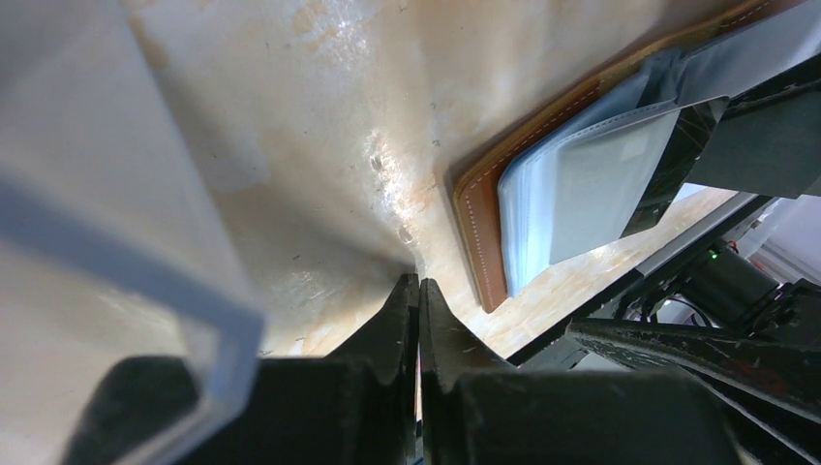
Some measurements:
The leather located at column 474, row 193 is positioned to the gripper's right.
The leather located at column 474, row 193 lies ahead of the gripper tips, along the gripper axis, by 1.1 cm.
